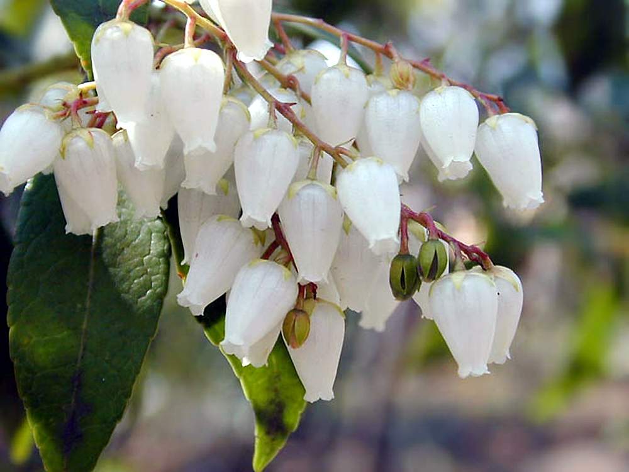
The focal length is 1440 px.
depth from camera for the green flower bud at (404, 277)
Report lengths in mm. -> 107 millimetres
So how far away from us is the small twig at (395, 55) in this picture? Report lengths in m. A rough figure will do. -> 0.12 metres
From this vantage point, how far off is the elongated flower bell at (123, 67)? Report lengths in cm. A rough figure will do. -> 11 centimetres
